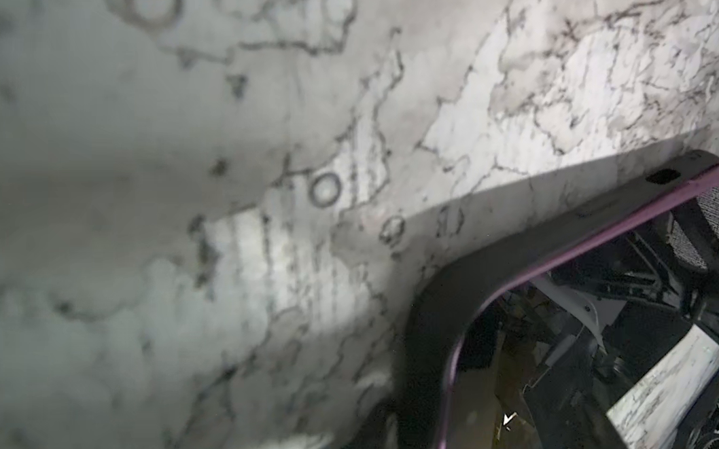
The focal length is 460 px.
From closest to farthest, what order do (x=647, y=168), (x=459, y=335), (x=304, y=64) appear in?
(x=304, y=64) → (x=459, y=335) → (x=647, y=168)

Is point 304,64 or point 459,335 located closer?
point 304,64

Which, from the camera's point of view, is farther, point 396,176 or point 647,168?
point 647,168

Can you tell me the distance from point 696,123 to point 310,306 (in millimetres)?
149

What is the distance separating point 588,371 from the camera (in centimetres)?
12.8

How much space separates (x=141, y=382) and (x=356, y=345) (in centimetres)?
3.3

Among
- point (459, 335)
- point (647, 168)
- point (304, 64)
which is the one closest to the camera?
point (304, 64)

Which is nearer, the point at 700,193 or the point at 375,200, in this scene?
the point at 375,200

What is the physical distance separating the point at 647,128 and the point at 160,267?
12.7 cm

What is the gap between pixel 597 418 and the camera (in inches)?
3.00

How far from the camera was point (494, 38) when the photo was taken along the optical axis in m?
0.08

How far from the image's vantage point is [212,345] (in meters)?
0.07

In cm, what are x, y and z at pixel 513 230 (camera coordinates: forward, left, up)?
(10.2, -3.6, -0.2)

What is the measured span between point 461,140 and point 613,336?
9.2cm

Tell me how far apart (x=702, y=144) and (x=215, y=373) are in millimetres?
176

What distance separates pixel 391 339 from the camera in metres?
0.09

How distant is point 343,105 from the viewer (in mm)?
67

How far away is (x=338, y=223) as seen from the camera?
76 millimetres

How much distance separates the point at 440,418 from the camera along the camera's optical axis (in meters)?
0.09

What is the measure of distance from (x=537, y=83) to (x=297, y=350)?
0.212 ft

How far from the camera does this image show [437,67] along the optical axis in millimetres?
72

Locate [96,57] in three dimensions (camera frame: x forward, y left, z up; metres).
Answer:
(0.052, 0.025, 0.016)

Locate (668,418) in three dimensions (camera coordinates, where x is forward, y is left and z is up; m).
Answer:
(0.298, -0.218, -0.131)
